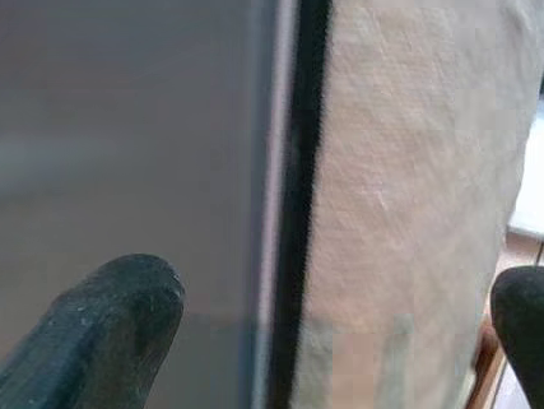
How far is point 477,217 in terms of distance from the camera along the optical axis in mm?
248

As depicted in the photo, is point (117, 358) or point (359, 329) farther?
point (359, 329)

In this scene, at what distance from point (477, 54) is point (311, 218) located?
94mm

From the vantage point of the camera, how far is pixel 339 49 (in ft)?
0.449

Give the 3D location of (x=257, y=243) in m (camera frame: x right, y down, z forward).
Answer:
(-0.005, 0.012, 0.158)

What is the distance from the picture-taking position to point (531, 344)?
8.5 cm

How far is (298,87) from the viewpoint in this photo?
0.458 feet

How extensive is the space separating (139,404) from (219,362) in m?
0.098

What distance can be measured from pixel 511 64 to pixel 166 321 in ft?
0.680

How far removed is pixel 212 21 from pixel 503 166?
19.7 cm

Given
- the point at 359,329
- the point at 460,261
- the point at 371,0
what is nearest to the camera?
the point at 371,0

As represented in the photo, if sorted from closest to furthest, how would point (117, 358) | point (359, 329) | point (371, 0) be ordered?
point (117, 358), point (371, 0), point (359, 329)

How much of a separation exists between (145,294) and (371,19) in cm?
9.5

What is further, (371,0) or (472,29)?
(472,29)

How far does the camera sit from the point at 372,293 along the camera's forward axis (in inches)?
6.74

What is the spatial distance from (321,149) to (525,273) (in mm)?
67

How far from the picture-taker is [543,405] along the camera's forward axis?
8.2 centimetres

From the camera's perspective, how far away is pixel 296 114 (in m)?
0.142

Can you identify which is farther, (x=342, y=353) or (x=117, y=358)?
(x=342, y=353)

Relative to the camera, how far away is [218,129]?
0.153 m

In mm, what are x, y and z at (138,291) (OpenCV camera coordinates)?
(-21, 14, 82)

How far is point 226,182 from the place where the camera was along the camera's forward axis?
15.7cm

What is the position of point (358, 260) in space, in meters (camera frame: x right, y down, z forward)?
(0.027, 0.018, 0.162)
